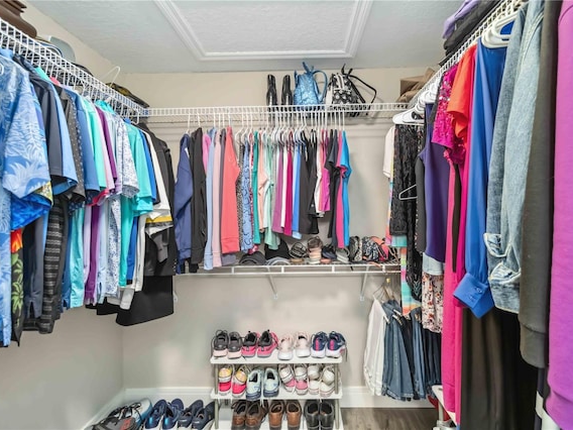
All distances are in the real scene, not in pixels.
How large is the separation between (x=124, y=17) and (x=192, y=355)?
2233mm

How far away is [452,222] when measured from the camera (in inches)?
31.6

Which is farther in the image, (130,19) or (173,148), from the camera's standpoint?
(173,148)

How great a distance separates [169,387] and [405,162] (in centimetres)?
228

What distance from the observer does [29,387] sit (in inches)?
54.1

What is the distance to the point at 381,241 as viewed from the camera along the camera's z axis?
1869mm

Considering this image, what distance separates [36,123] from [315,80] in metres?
1.56

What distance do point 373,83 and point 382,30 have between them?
0.44 metres

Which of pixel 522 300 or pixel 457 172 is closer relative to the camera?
pixel 522 300

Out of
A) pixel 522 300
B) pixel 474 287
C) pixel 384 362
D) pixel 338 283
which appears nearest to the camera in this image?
pixel 522 300

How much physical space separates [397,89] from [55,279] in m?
2.27

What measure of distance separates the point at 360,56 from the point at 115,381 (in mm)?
2893

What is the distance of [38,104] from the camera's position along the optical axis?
89 centimetres

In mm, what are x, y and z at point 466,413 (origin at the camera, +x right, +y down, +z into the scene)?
(465, 511, 694)

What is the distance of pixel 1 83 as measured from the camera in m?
0.84

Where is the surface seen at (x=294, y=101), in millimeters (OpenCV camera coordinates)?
(54, -778, 1879)

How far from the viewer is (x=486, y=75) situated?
29.3 inches

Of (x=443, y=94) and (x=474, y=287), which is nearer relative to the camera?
(x=474, y=287)

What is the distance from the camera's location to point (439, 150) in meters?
1.03

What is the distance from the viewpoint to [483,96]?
72 cm

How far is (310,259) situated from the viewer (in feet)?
6.00

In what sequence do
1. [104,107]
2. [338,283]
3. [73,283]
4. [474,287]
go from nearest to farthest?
[474,287]
[73,283]
[104,107]
[338,283]

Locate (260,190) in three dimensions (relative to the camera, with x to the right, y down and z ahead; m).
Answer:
(-0.16, -0.15, 1.71)
